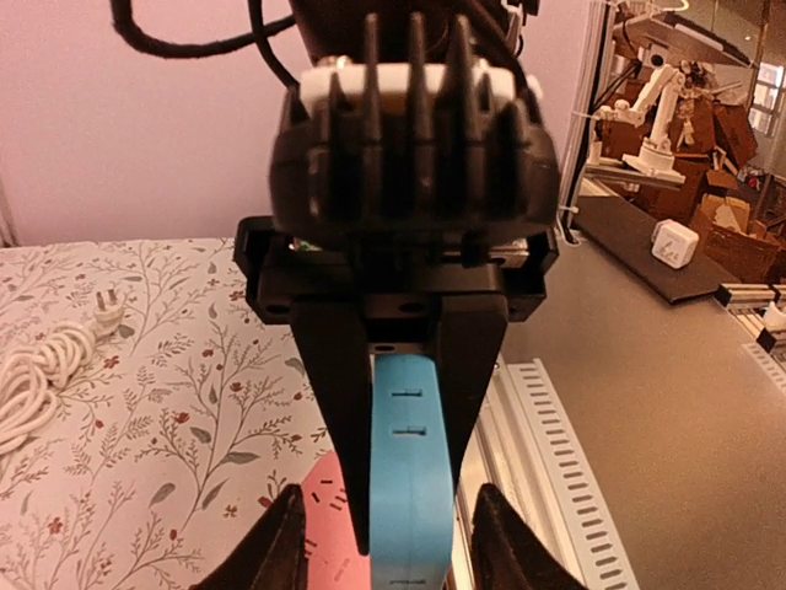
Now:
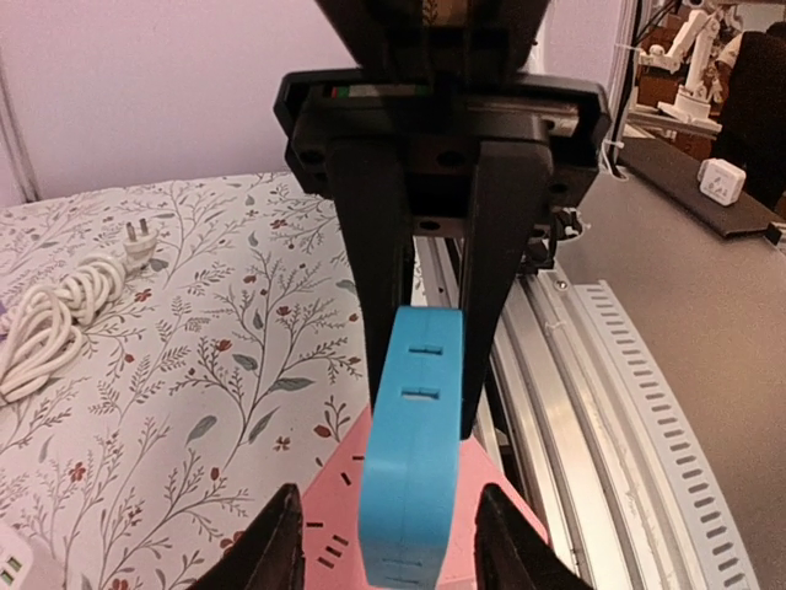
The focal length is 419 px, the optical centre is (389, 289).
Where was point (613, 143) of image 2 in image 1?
[567, 208]
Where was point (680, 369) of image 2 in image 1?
[604, 447]
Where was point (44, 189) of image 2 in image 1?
[22, 235]
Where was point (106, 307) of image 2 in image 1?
[78, 372]
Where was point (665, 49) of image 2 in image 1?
[630, 103]
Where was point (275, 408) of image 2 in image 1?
[225, 479]
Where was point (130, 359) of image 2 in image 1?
[100, 425]
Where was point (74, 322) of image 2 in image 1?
[49, 385]
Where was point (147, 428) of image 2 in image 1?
[116, 490]
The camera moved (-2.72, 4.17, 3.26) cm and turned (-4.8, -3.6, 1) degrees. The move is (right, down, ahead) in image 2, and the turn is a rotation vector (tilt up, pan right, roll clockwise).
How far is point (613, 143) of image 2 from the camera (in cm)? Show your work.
Match in image 1: (567, 208)
Lens distortion: too large to triangulate
Depth ≈ 57.6 cm
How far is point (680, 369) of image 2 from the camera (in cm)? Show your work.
Match in image 1: (604, 447)
Lens distortion: too large to triangulate
Depth ≈ 27.3 cm
